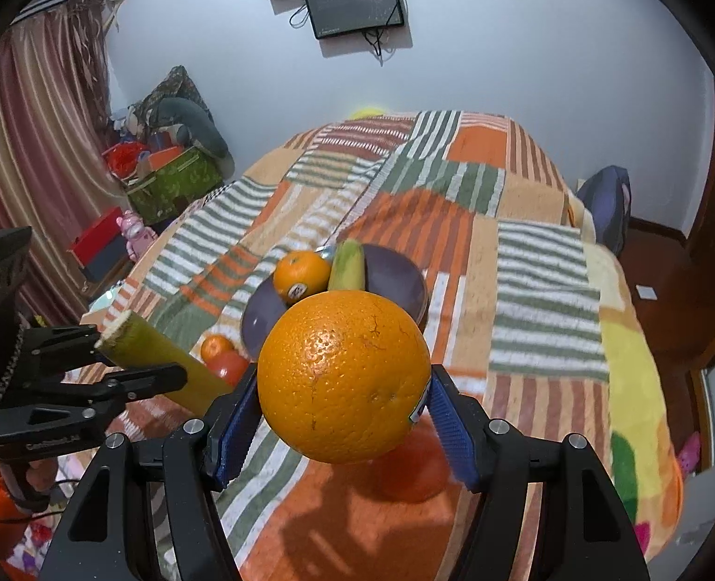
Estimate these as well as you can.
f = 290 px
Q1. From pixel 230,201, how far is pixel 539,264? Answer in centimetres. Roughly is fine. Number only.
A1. 51

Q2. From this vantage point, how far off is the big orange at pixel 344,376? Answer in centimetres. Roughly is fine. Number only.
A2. 9

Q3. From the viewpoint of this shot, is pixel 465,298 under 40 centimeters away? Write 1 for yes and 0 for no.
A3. 1

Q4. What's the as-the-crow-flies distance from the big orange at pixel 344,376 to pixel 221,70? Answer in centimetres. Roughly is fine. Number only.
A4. 174

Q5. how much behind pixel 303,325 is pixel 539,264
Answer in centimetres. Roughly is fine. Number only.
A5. 19

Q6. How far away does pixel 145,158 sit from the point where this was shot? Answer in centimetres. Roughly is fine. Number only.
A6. 109

